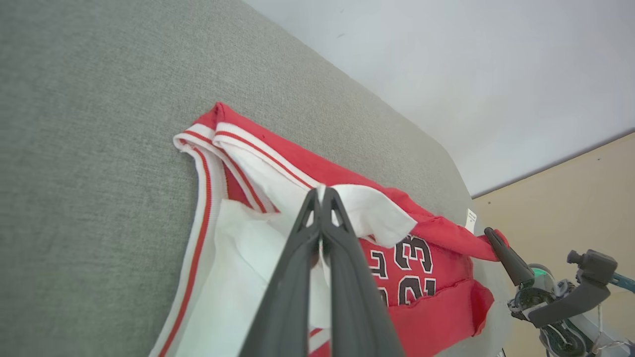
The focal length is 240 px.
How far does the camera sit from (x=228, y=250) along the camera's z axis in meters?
0.13

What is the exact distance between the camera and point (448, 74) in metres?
0.65

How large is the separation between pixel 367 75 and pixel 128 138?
0.59 metres

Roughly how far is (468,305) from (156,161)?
1.252ft

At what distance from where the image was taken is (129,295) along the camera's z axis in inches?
4.23

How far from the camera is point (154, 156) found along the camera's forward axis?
0.451 ft

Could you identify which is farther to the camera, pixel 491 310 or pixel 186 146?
pixel 491 310

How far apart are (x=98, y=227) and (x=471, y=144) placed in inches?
43.35

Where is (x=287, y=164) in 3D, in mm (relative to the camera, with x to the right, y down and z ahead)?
(-19, -4, 163)

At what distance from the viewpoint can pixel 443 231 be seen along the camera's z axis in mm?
298

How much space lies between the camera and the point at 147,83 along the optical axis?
0.503 feet

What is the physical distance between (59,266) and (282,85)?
21.4cm

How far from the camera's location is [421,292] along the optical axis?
0.837ft

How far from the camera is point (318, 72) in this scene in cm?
33.4

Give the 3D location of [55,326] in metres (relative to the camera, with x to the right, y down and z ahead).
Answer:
(-0.104, 0.062, 0.089)

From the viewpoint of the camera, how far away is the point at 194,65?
18.6 centimetres

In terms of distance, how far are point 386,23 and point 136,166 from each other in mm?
556

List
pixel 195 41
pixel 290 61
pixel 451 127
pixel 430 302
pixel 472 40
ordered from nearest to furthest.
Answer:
pixel 195 41, pixel 430 302, pixel 290 61, pixel 472 40, pixel 451 127

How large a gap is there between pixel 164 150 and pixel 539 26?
0.83 meters

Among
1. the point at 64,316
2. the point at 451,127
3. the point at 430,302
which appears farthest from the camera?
the point at 451,127

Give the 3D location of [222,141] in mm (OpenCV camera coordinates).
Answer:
(-55, -18, 142)

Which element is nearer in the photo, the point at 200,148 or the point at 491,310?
the point at 200,148

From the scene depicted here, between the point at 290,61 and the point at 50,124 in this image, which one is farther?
the point at 290,61
